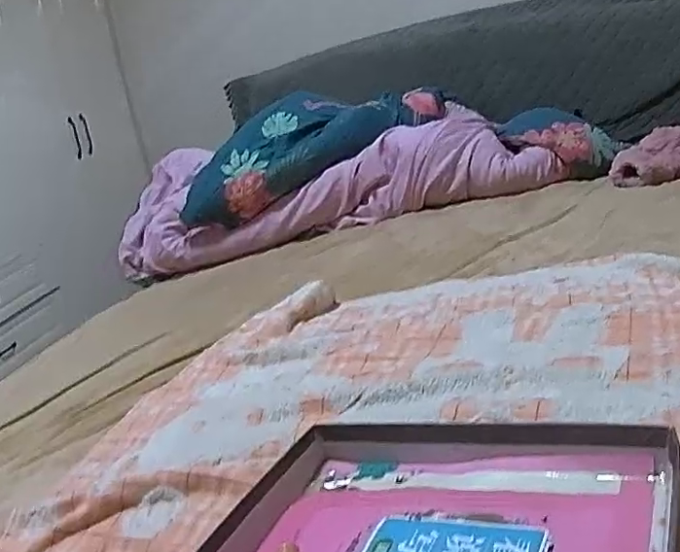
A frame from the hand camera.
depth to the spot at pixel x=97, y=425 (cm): 82.6
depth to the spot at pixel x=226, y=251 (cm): 175.4
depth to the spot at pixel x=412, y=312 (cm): 83.1
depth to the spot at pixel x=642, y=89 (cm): 179.9
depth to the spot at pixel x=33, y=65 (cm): 251.4
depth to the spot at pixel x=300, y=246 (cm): 165.2
